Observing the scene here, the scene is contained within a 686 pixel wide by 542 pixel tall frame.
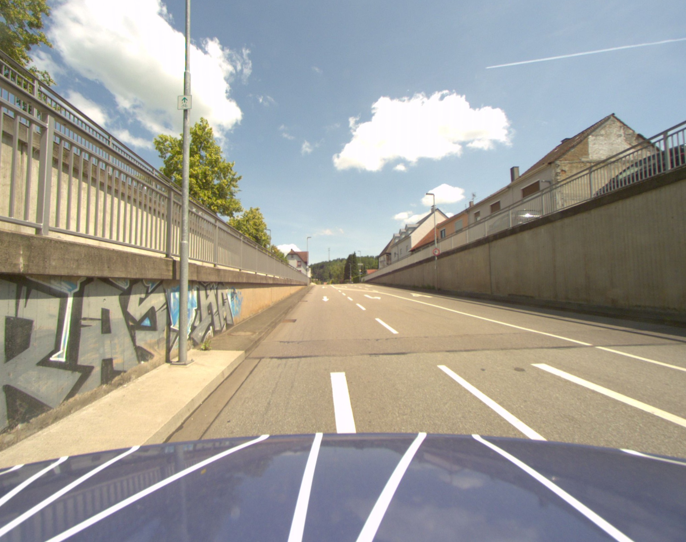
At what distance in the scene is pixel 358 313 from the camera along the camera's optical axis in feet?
44.8

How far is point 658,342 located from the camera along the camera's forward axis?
7.17 meters

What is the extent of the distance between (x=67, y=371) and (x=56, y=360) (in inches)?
7.1

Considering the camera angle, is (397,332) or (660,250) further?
(660,250)

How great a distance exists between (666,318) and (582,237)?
13.5 feet

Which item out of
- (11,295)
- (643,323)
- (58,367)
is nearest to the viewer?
(11,295)

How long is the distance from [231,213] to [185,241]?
19.0m

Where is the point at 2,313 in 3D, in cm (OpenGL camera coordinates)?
(-285, -35, -232)

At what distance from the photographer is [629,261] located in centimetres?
1073

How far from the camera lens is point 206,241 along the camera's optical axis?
701 centimetres

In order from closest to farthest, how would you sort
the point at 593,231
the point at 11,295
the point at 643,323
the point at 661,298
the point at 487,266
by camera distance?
1. the point at 11,295
2. the point at 643,323
3. the point at 661,298
4. the point at 593,231
5. the point at 487,266

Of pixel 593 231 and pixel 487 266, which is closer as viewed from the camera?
pixel 593 231

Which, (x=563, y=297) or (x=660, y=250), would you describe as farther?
(x=563, y=297)

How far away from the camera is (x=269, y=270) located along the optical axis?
15.6 meters

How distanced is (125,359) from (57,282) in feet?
5.12

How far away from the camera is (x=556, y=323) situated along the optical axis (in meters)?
9.94

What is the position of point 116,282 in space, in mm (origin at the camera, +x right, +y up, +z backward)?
(-2818, -142, -3556)

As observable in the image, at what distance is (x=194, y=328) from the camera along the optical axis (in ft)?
19.8

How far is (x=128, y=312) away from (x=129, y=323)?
0.16 m

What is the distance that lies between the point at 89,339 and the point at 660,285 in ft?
45.4

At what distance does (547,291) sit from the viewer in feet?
47.0

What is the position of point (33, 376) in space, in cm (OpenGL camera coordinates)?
(-284, -96, -254)

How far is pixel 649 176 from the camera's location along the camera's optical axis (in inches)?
406
